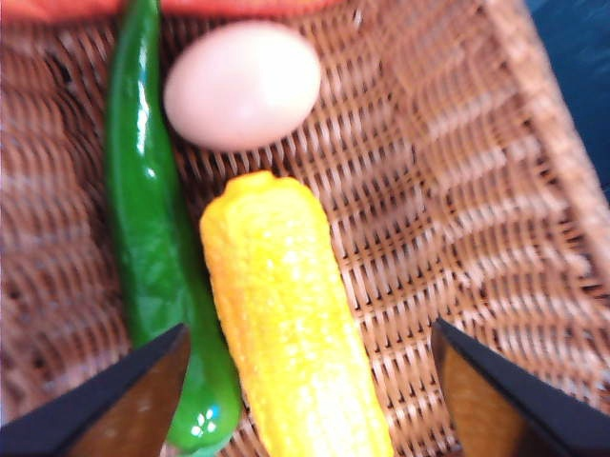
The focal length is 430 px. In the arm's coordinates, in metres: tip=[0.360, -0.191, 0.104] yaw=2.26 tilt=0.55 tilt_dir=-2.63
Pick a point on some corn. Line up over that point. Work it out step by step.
Corn: at (286, 333)
Where the gripper would land: (308, 329)
Gap right in the picture ≈ -0.008 m
Gap up in the picture ≈ -0.001 m
Picture right, in the arm's axes = (cos(yaw), sin(yaw)) = (cos(2.26), sin(2.26)) = (-0.636, 0.772)
Picture up, in the arm's axes = (-sin(yaw), cos(yaw)) = (-0.772, -0.636)
Move = gap right × picture right + gap up × picture up = -0.008 × (-0.636, 0.772) + (-0.001) × (-0.772, -0.636) = (0.006, -0.006) m
New position = tip + move = (0.360, -0.191) + (0.006, -0.006) = (0.366, -0.197) m
Distance to move = √(0.006² + (-0.006)²) = 0.008 m
Lined up already (within 0.02 m)? 0.008 < 0.02, so yes
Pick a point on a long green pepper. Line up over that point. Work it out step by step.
Long green pepper: at (143, 219)
Where the gripper would land: (308, 329)
Gap right in the picture ≈ -0.058 m
Gap up in the picture ≈ 0.039 m
Picture right, in the arm's axes = (cos(yaw), sin(yaw)) = (cos(2.26), sin(2.26)) = (-0.636, 0.772)
Picture up, in the arm's axes = (-sin(yaw), cos(yaw)) = (-0.772, -0.636)
Move = gap right × picture right + gap up × picture up = -0.058 × (-0.636, 0.772) + 0.039 × (-0.772, -0.636) = (0.007, -0.070) m
New position = tip + move = (0.360, -0.191) + (0.007, -0.070) = (0.367, -0.261) m
Distance to move = √(0.007² + (-0.070)²) = 0.070 m
Lined up already (within 0.02 m)? 0.070 ≥ 0.02, so no
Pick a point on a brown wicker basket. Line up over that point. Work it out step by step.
Brown wicker basket: at (457, 237)
Where the gripper would land: (308, 329)
Gap right in the picture ≈ 0.073 m
Gap up in the picture ≈ 0.038 m
Picture right, in the arm's axes = (cos(yaw), sin(yaw)) = (cos(2.26), sin(2.26)) = (-0.636, 0.772)
Picture up, in the arm's axes = (-sin(yaw), cos(yaw)) = (-0.772, -0.636)
Move = gap right × picture right + gap up × picture up = 0.073 × (-0.636, 0.772) + 0.038 × (-0.772, -0.636) = (-0.076, 0.032) m
New position = tip + move = (0.360, -0.191) + (-0.076, 0.032) = (0.284, -0.159) m
Distance to move = √((-0.076)² + 0.032²) = 0.082 m
Lined up already (within 0.02 m)? 0.082 ≥ 0.02, so no
